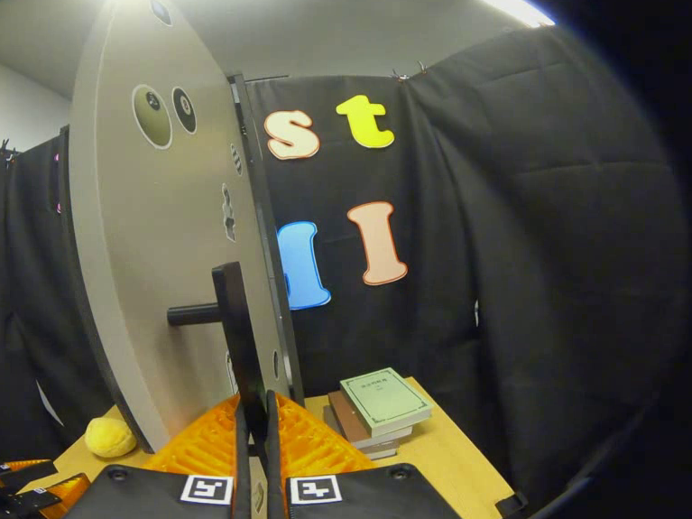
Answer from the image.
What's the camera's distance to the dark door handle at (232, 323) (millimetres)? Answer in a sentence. The dark door handle at (232, 323) lies at roughly 105 millimetres from the camera.
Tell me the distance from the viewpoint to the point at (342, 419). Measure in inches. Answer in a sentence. The point at (342, 419) sits 26.1 inches from the camera.
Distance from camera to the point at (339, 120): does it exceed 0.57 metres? Yes.
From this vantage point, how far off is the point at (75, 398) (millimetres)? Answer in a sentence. From the lens, the point at (75, 398) is about 607 millimetres away.
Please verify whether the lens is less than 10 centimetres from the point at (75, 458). No.
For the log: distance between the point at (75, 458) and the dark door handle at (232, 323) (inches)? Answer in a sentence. Measured in 3D, the distance from the point at (75, 458) to the dark door handle at (232, 323) is 34.9 inches.
